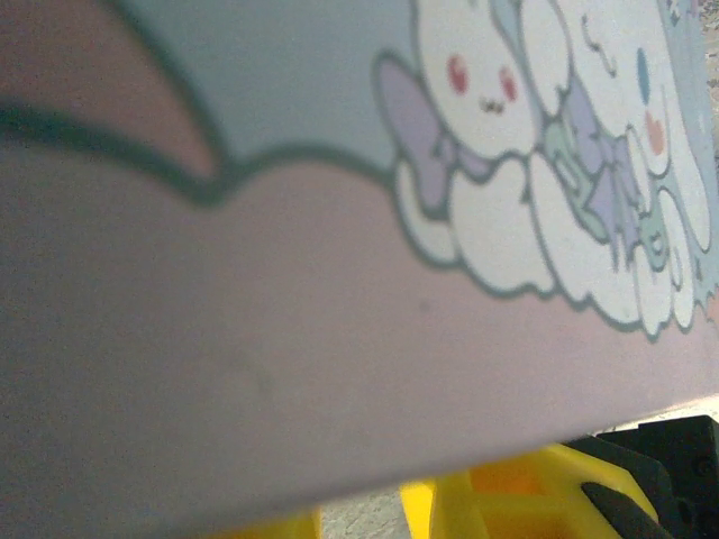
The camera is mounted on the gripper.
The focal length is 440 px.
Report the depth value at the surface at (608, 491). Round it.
0.06 m
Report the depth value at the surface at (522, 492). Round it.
0.07 m
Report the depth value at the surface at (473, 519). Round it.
0.06 m
